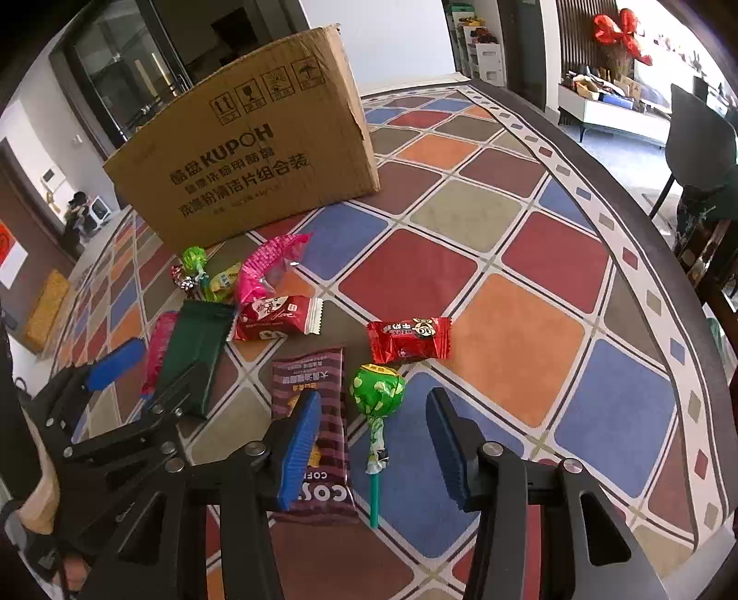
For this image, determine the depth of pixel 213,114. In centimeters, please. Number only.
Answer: 13.8
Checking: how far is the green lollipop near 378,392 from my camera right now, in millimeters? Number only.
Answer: 115
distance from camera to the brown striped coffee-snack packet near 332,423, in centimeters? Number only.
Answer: 12.7
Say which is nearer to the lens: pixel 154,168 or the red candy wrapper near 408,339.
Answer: red candy wrapper near 408,339
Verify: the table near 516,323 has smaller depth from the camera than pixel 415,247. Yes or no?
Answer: Yes.
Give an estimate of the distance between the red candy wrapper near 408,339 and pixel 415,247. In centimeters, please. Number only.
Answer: 7.6
